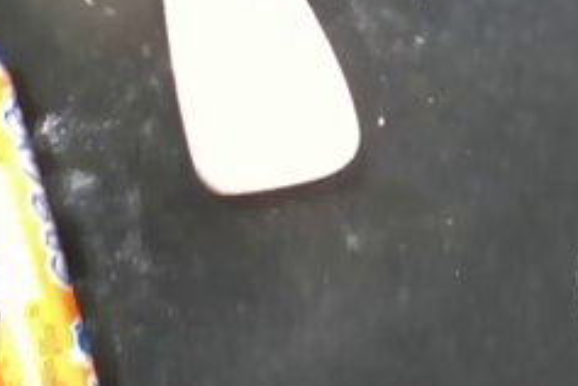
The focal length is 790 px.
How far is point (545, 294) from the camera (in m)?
0.28
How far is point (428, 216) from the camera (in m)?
0.28
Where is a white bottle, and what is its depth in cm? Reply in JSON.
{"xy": [271, 125], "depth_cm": 24.4}
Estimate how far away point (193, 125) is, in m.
0.24
